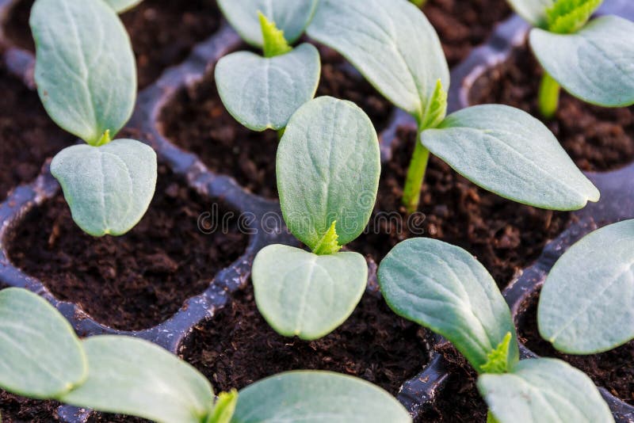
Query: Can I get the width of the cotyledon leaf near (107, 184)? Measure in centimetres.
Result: Approximately 2.0 cm.
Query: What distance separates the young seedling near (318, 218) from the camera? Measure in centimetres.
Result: Approximately 23.7 cm.
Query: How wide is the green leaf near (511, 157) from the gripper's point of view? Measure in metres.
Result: Approximately 0.018 m.
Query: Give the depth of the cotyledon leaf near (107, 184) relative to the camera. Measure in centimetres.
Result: Approximately 23.5 cm.
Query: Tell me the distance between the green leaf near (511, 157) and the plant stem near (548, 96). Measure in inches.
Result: Approximately 2.7 in.
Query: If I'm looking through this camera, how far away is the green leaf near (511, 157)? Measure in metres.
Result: Approximately 0.239 m.
